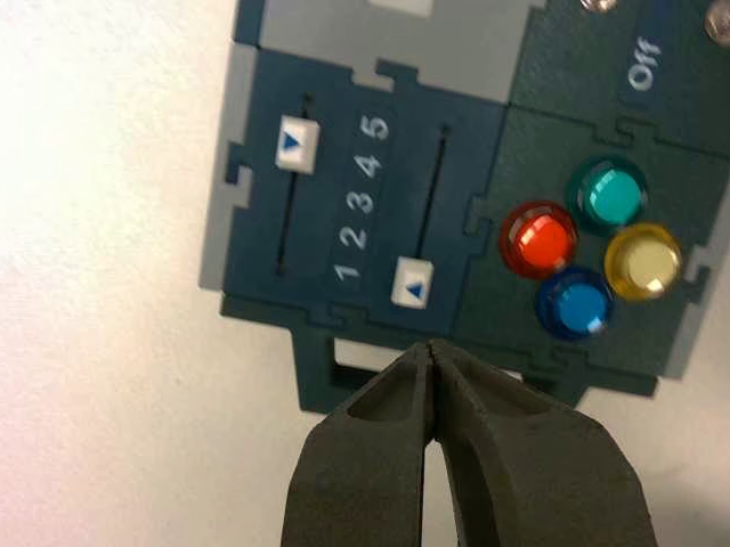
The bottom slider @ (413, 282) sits 19.4 cm from the camera.
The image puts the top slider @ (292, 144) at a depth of 18.3 cm.
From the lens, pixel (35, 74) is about 27.7 cm away.
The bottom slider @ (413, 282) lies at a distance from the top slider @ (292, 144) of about 6.9 cm.
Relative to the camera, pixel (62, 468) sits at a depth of 32.7 cm.
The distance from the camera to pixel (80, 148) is 28.4 cm.
